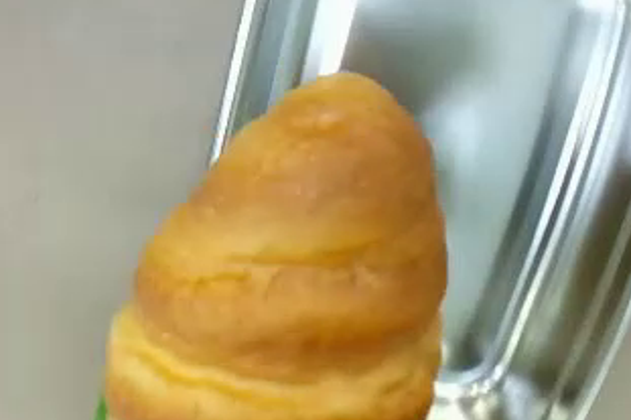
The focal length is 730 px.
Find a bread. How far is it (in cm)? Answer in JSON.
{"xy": [274, 343], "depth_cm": 9.4}
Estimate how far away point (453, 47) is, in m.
0.22
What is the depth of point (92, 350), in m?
0.28
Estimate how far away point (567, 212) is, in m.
0.23
